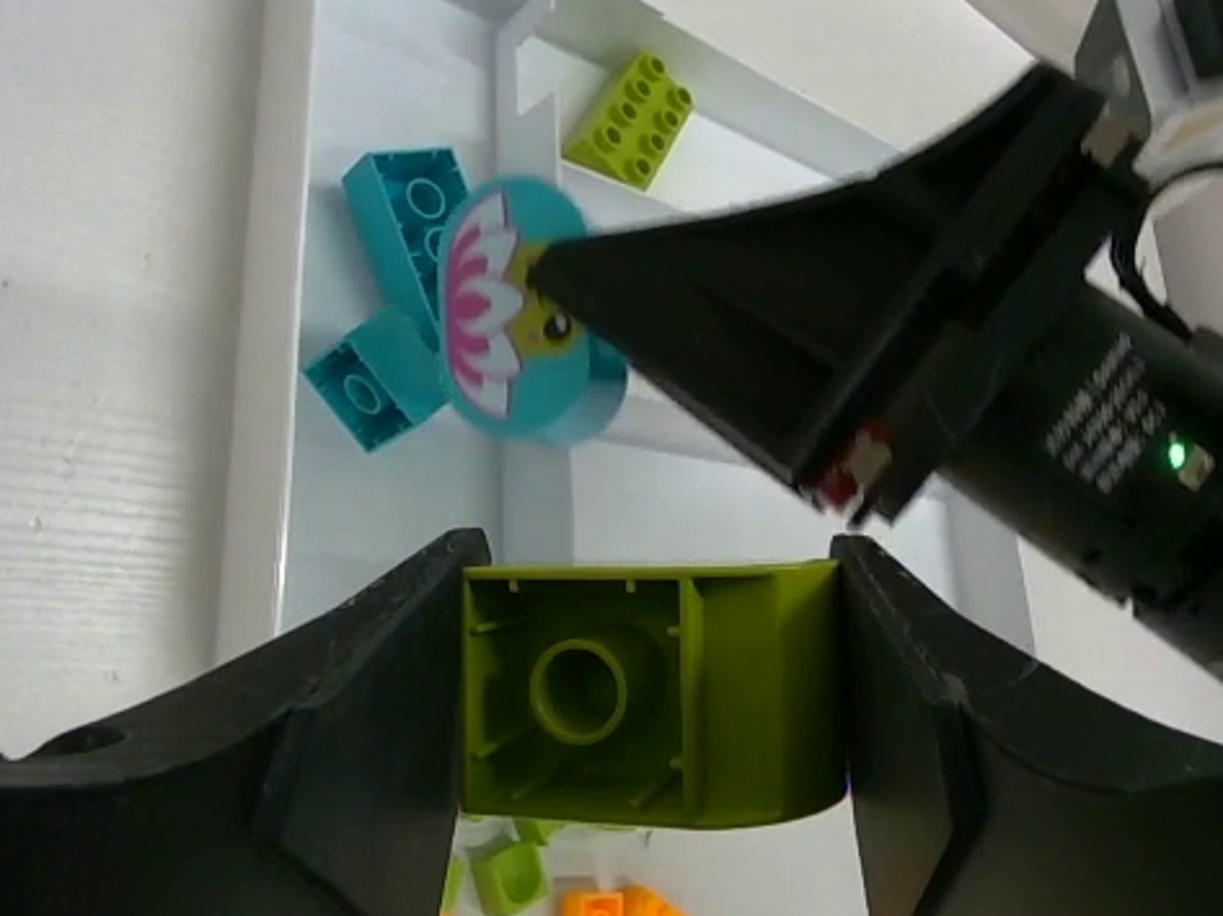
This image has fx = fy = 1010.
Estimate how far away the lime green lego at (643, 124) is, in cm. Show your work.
Actual size ≈ 3.4 cm
Edges: (597, 99), (674, 142)
Apparent size = √((674 − 597)² + (142 − 99)²) = 88 px
Depth = focal length × actual size / apparent size = 1010 × 3.4 / 88 = 39.0 cm
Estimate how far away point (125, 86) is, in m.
0.281
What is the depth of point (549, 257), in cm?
23.1
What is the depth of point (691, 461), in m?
0.390
